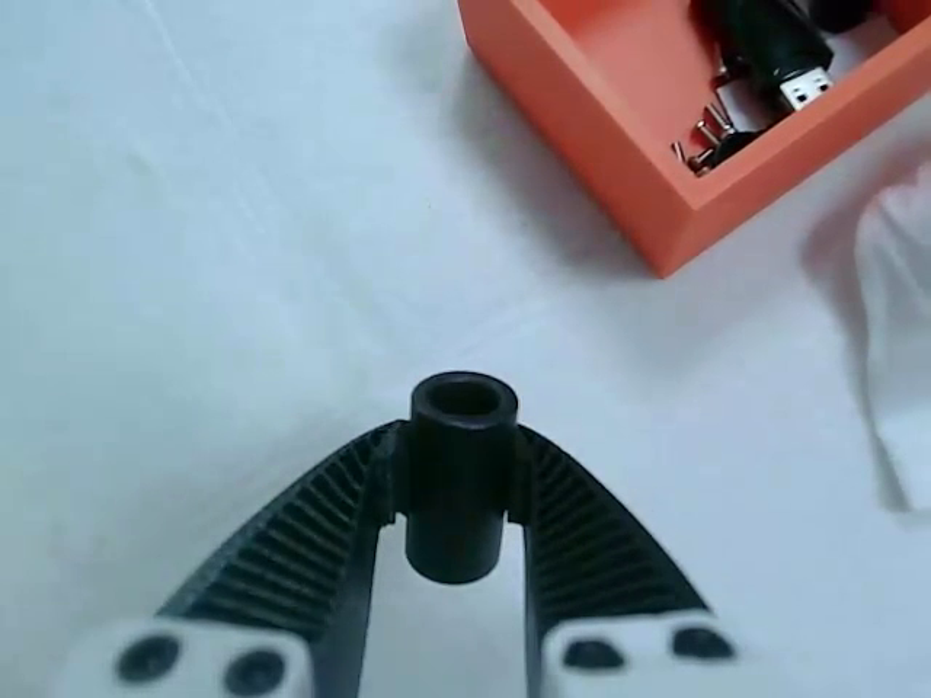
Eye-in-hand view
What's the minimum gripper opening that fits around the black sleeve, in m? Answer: About 0.021 m.
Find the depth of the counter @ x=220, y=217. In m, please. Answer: About 0.216 m.
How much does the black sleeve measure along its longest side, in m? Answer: About 0.043 m.
